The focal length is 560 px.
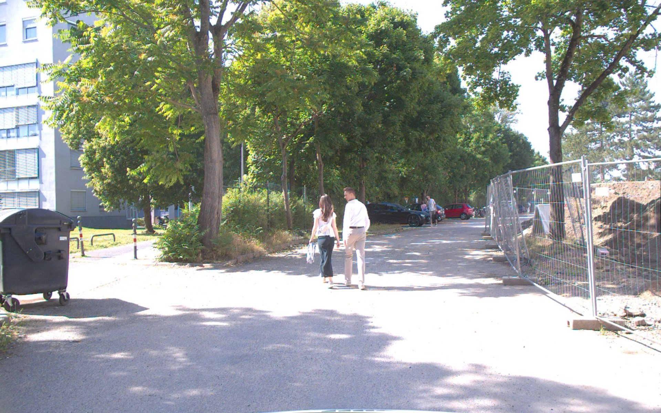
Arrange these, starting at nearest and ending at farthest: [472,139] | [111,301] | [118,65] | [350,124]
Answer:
[111,301], [118,65], [350,124], [472,139]

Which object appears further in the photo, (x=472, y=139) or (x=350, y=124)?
(x=472, y=139)

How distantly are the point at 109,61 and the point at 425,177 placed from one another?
40000mm

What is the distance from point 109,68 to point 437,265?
8752 mm

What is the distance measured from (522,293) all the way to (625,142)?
65.7 m

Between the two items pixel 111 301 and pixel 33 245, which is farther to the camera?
pixel 111 301

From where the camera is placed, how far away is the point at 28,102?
4200cm

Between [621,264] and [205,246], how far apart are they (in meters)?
9.61

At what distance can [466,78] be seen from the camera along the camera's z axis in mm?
15216

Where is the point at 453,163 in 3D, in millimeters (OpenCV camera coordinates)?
(12835, -4110, 60457)

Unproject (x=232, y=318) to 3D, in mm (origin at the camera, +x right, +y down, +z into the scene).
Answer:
(-1406, 1489, 7545)

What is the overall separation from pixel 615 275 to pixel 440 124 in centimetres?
1679

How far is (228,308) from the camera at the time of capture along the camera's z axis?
8322 millimetres

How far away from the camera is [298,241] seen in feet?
64.4

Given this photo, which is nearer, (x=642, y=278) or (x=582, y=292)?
(x=582, y=292)

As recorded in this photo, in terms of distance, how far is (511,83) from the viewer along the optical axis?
17.9 meters

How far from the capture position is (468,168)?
202ft

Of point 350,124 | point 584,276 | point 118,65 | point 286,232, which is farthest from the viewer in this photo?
point 350,124

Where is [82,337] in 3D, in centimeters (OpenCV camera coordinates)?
(-295, 149, 648)

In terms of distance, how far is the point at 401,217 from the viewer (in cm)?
3545

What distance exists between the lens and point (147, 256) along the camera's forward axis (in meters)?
15.6

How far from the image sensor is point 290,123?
2203 cm

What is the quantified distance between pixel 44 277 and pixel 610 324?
7747mm
